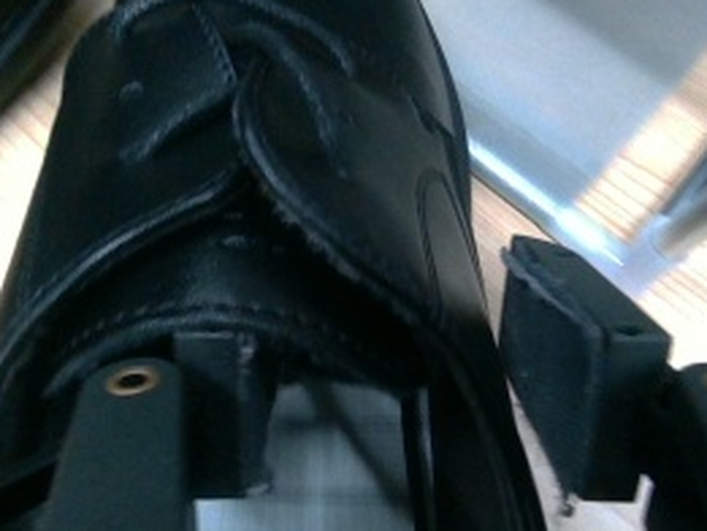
(1) Which is the more faraway one, point (136, 266) or point (4, 41)?
Solution: point (4, 41)
(2) Find the distance between point (594, 218) and the camera. Use metres. A rough figure will do.
Solution: 0.20m
(3) Going by depth from the camera, is point (237, 399) the nearer one relative to point (583, 9)?
Solution: yes
(4) From this vantage point, how far off is point (583, 28), in metres? A rough figure will do.
Solution: 0.23m
(5) Say the depth of point (215, 421). Use metres. A rough figure will do.
Solution: 0.07m
(6) Give the 3D distance separating point (4, 41) and point (237, 399). Use metres. A rough figure will do.
Solution: 0.17m
